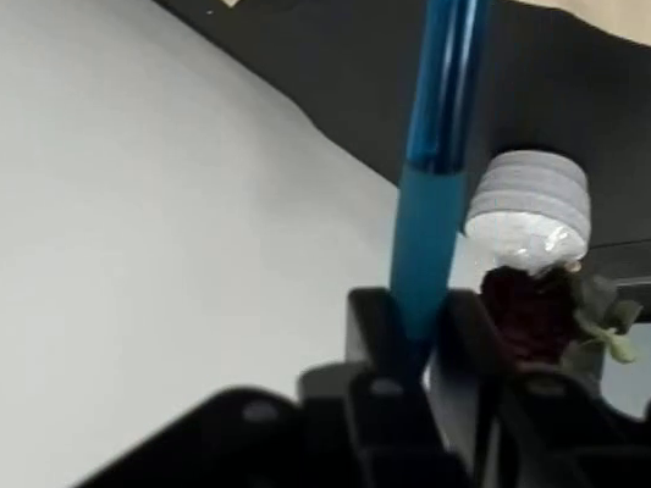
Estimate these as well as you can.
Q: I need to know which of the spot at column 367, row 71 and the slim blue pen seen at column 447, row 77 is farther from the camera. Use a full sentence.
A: Of the spot at column 367, row 71 and the slim blue pen seen at column 447, row 77, the one farther from the camera is the spot at column 367, row 71.
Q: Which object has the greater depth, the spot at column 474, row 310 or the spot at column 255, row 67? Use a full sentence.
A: Comparing the spot at column 474, row 310 with the spot at column 255, row 67, the object at greater depth is the spot at column 255, row 67.
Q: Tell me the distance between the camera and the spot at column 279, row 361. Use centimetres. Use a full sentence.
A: In camera coordinates, the spot at column 279, row 361 has a depth of 71.2 cm.
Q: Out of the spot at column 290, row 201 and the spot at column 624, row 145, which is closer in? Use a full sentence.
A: Between the spot at column 290, row 201 and the spot at column 624, row 145, the one more in the foreground is the spot at column 624, row 145.
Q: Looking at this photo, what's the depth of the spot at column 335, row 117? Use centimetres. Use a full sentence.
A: Along the camera's viewing axis, the spot at column 335, row 117 is 61.5 cm out.
